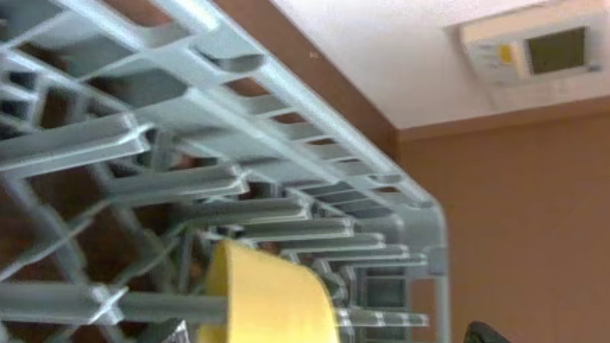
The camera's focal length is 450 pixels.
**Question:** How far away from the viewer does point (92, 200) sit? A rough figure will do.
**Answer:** 22 centimetres

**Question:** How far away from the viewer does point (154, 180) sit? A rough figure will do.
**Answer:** 22 centimetres

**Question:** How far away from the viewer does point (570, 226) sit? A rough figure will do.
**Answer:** 53 centimetres

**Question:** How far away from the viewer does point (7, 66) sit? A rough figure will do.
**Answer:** 19 centimetres

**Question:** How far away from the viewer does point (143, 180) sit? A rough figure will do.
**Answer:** 22 centimetres

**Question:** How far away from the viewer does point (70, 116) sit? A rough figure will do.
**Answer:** 21 centimetres

